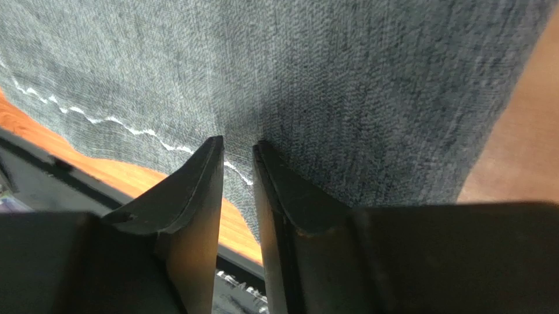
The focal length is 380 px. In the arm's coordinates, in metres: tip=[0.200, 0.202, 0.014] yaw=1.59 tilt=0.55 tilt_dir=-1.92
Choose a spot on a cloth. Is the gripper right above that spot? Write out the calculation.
Cloth: pixel (314, 22)
Spot straight below the gripper: (243, 144)
Gap right in the image ≈ 0.024 m
Gap up in the image ≈ 0.061 m
Image right, in the arm's axes = (cos(yaw), sin(yaw)) = (cos(1.59), sin(1.59)) = (-0.019, 1.000)
Image up, in the arm's axes = (-sin(yaw), cos(yaw)) = (-1.000, -0.019)
Move = gap right · image right + gap up · image up = 0.024 · (-0.019, 1.000) + 0.061 · (-1.000, -0.019) = (-0.061, 0.023) m
Goal = tip + move = (0.200, 0.202) + (-0.061, 0.023) = (0.139, 0.225) m
Distance to move = √((-0.061)² + 0.023²) = 0.065 m
Lined up (within 0.02 m)? 0.065 ≥ 0.02, so no
